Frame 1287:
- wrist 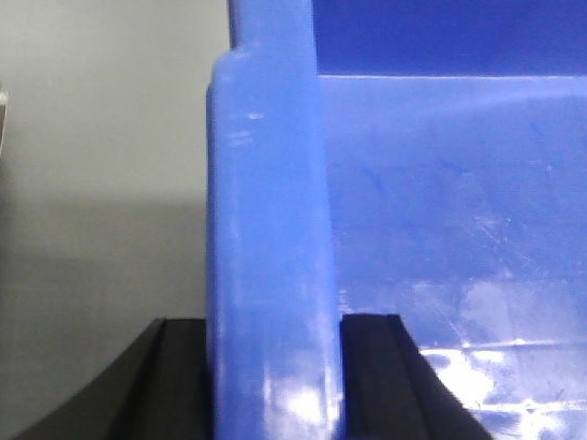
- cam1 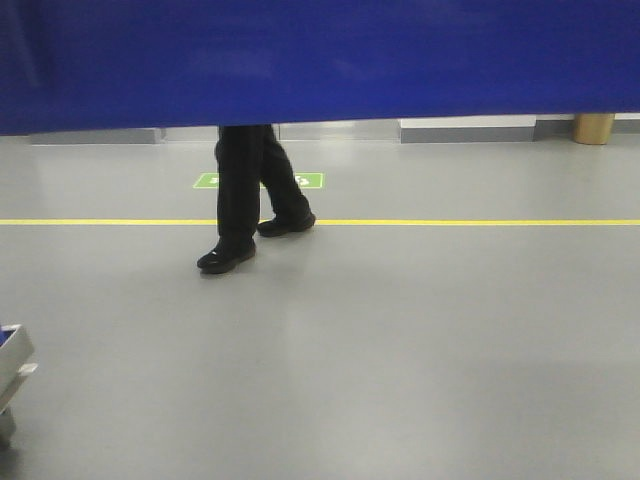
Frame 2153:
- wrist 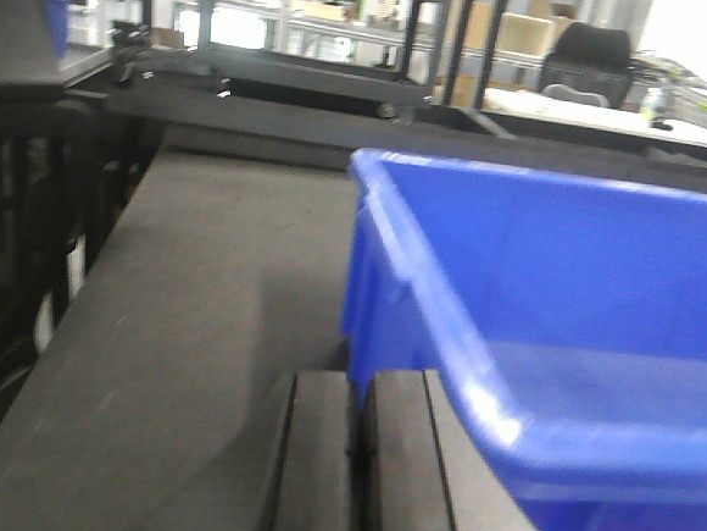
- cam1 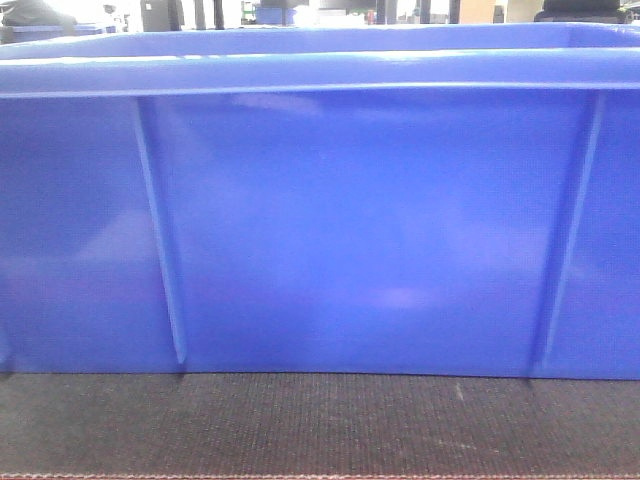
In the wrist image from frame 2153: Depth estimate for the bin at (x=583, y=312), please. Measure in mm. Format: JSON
{"result_mm": 576}

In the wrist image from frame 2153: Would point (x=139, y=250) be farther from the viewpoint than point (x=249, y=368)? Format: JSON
{"result": true}

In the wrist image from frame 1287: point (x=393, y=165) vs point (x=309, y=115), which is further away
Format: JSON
{"result": "point (x=393, y=165)"}

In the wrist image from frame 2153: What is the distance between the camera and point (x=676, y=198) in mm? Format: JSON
{"result_mm": 530}

